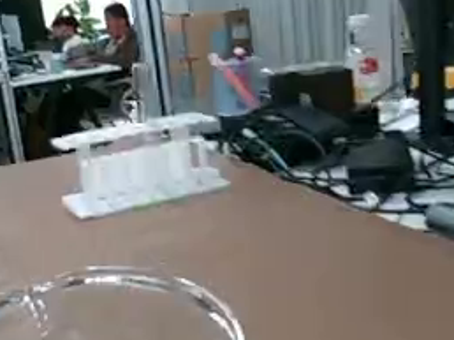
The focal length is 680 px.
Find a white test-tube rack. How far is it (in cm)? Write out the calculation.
Position in the image: (155, 171)
Edges: (80, 182), (209, 158)
Size in the image = sqrt((209 - 80)^2 + (182 - 158)^2) = 131 px
Real size: about 18.4 cm
Depth = focal length * real size / size in the image = 680 * 18.4 / 131 = 95.5 cm
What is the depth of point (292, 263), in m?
0.649
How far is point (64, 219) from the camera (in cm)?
89.9
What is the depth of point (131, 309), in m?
0.150
